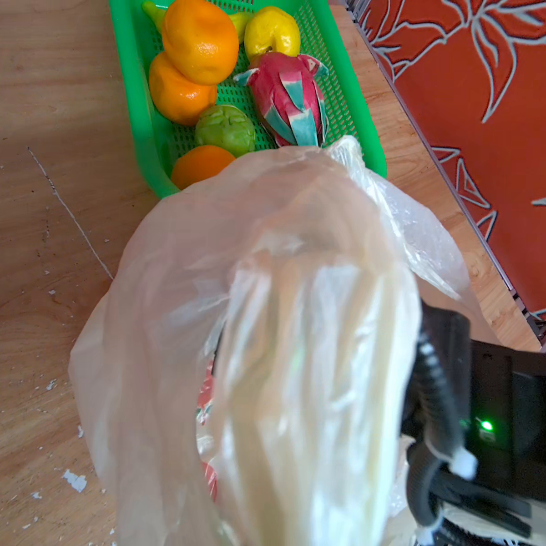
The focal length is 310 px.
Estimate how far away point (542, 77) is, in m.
0.477
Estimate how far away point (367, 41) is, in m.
0.681
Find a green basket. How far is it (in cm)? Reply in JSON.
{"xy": [346, 99], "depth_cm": 38.6}
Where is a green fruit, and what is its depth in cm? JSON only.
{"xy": [224, 128], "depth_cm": 32.1}
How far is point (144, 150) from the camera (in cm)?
25.3
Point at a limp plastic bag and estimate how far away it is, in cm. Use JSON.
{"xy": [297, 448], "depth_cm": 7.6}
